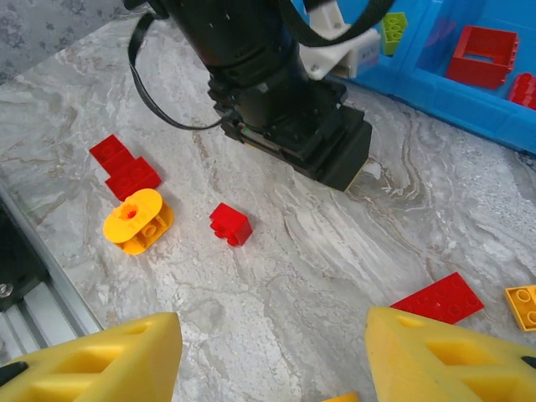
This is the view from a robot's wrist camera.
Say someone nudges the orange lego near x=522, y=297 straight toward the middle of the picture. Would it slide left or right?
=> left
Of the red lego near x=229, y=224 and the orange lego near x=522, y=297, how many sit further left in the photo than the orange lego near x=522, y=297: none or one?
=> one
